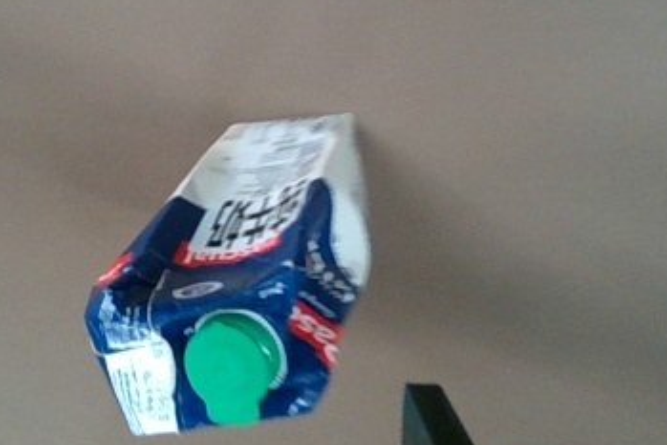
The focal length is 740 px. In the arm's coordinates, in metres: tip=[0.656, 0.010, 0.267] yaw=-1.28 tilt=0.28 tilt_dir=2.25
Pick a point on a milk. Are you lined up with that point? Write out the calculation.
Milk: at (249, 264)
Spot straight below the gripper: (294, 219)
Error right in the image ~ -0.013 m
Error up in the image ~ -0.011 m
Image right, in the arm's axes = (cos(yaw), sin(yaw)) = (cos(-1.28), sin(-1.28)) = (0.287, -0.958)
Image up, in the arm's axes = (-sin(yaw), cos(yaw)) = (0.958, 0.287)
Move = error right * image right + error up * image up = -0.013 * (0.287, -0.958) + (-0.011) * (0.958, 0.287) = (-0.014, 0.009) m
New position = tip + move = (0.656, 0.010) + (-0.014, 0.009) = (0.642, 0.019) m
Length of the move = sqrt((-0.014)**2 + 0.009**2) = 0.017 m
Lined up (within 0.02 m)? 0.017 < 0.02, so yes
